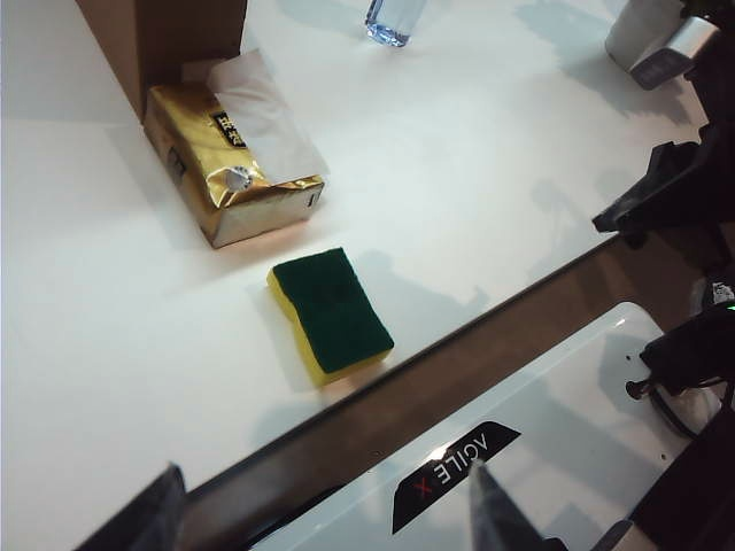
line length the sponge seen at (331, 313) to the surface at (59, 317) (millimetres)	198
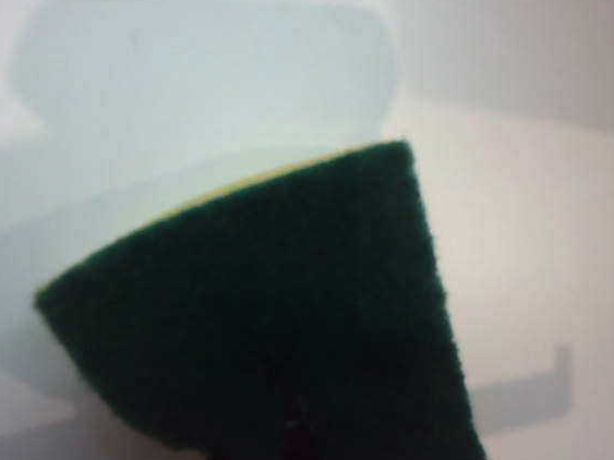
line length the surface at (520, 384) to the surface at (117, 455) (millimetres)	104
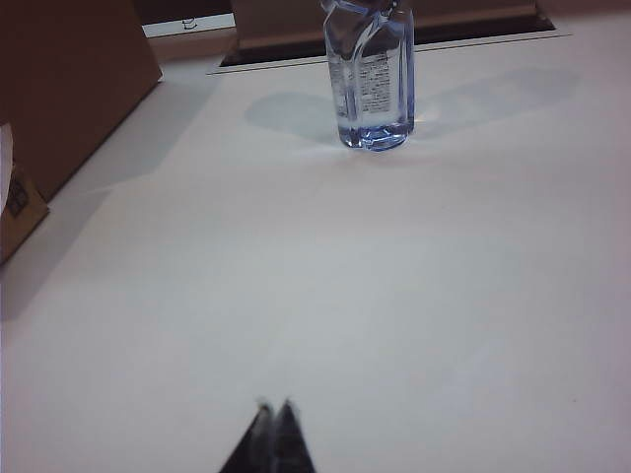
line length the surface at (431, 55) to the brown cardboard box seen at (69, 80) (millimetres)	347
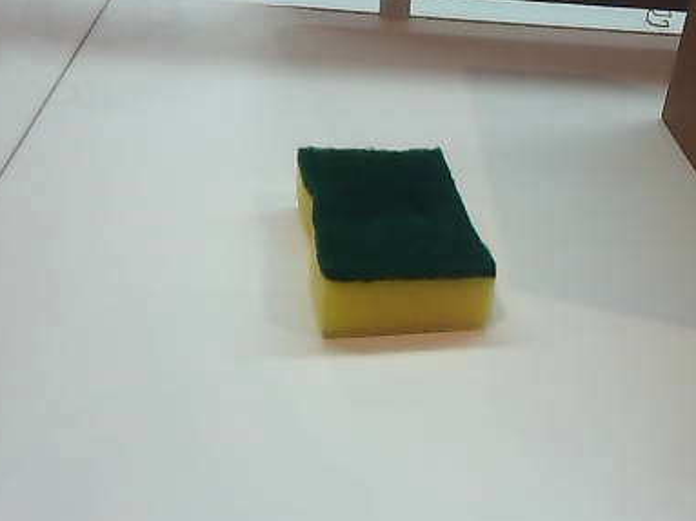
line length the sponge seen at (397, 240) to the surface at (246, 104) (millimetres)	198
